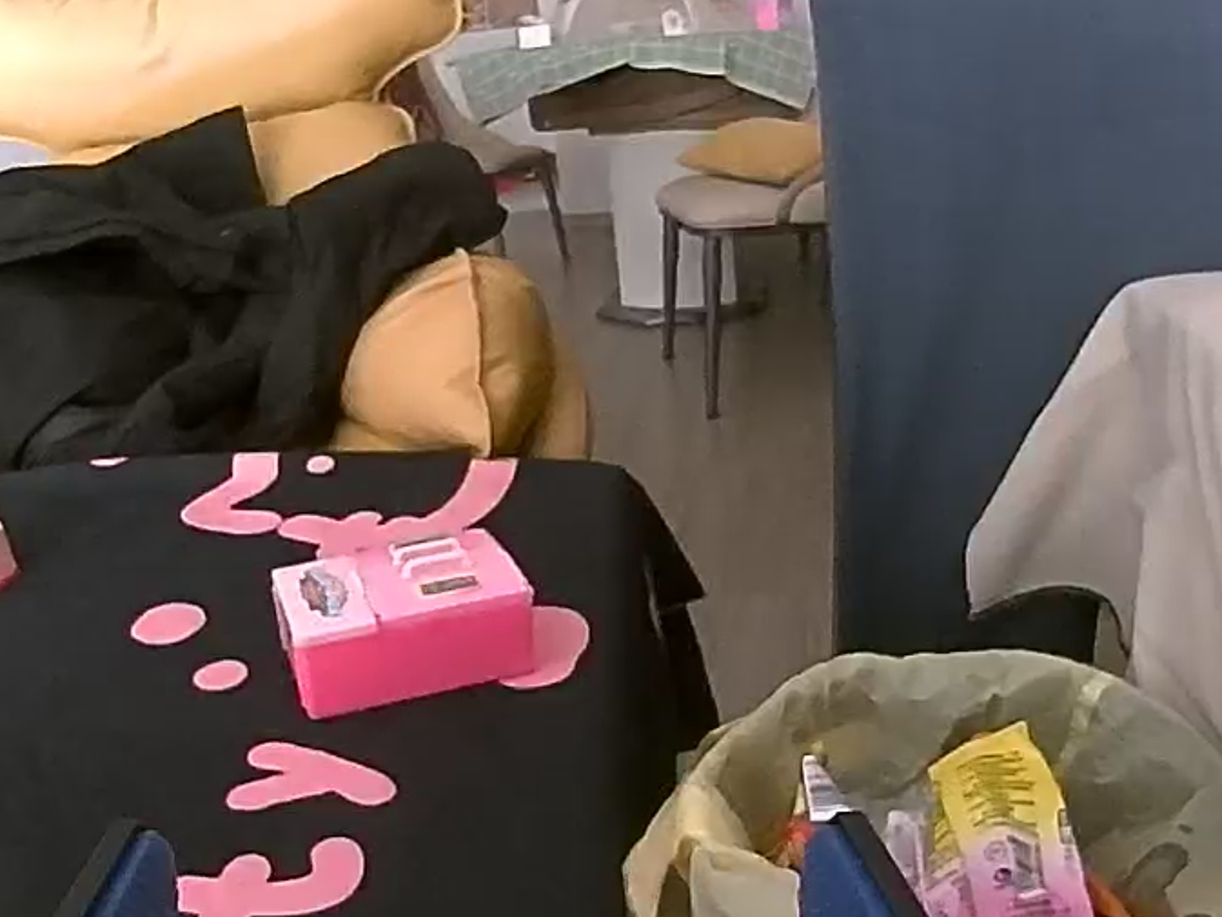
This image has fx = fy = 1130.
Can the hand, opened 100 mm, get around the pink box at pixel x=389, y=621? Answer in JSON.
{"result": true}
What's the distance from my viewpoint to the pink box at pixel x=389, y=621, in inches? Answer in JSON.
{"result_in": 19.1}
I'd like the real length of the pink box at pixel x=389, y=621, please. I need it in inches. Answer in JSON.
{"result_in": 4.4}
